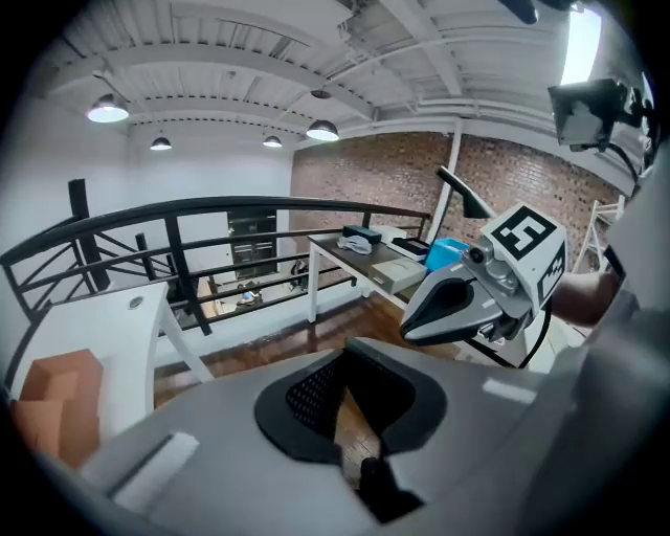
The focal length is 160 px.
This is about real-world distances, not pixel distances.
measured distance the point at (x=270, y=353) to the point at (x=360, y=262)	37.8 inches
3D dist the point at (x=327, y=222) to the point at (x=291, y=353)	137.0 inches
camera proximity the point at (x=354, y=121) vs the point at (x=414, y=358)	the point at (x=414, y=358)
the point at (x=270, y=353) depth (from camera)	41.6 inches
estimated depth of the point at (x=327, y=222)	160.2 inches
the point at (x=310, y=150) to the point at (x=354, y=121) dist	67.2 inches
closest between the point at (x=310, y=150) and the point at (x=360, y=262)	the point at (x=360, y=262)
